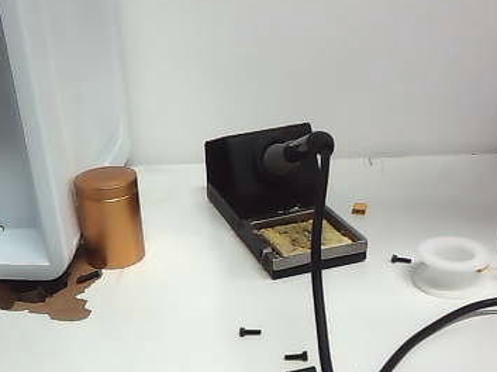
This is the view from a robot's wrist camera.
- Looking at the copper can, how wide is it? Tell me briefly.
- It's about 4.4 cm across.
- From this vantage point, how far off is the copper can? Tell me briefly.
- It's about 45.8 cm away.
- how long is the copper can actually, not in the image
Tell me briefly.
- 7.3 cm end to end.
